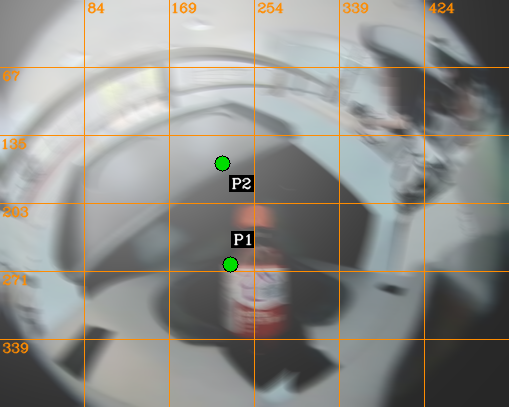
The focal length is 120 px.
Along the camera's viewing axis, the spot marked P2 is 9.0 centimetres out.
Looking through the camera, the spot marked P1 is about 6.4 centimetres away.
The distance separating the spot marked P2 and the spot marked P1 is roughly 7.3 centimetres.
